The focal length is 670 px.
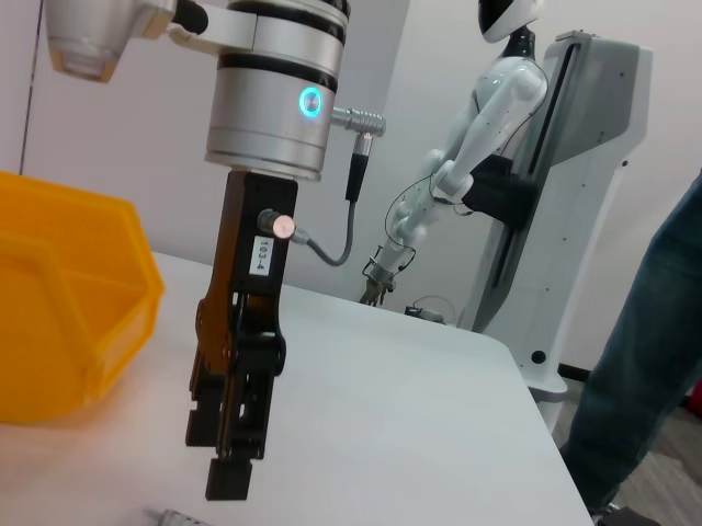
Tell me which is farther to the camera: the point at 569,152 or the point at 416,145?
the point at 416,145

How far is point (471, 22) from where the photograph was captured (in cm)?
229.9

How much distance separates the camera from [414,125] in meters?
2.40

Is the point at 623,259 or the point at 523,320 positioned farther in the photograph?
the point at 623,259

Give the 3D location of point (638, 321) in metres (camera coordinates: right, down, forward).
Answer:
(0.609, 0.116, 1.391)

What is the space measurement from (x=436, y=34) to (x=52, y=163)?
1788mm

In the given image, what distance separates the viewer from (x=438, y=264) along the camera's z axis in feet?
7.88

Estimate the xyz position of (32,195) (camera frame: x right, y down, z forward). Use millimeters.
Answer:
(-220, -50, 477)

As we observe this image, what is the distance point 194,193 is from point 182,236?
5.6 cm

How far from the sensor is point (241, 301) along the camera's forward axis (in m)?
0.29

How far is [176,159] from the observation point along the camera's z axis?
794 millimetres

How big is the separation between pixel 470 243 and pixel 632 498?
0.95m

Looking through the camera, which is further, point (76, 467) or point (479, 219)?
point (479, 219)

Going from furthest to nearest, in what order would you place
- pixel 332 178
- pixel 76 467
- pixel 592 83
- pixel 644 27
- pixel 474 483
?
pixel 644 27 > pixel 592 83 > pixel 332 178 > pixel 474 483 > pixel 76 467

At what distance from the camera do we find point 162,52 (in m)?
0.76

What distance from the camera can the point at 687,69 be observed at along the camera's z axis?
2379mm

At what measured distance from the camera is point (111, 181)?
80.1 centimetres

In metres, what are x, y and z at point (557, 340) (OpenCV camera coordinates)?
(0.644, 0.225, 2.021)

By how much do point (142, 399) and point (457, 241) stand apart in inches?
78.56

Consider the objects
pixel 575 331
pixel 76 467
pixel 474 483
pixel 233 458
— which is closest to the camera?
pixel 233 458

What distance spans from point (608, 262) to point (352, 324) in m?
2.15

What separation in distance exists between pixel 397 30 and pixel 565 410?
6.871 ft

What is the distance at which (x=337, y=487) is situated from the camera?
16.52 inches
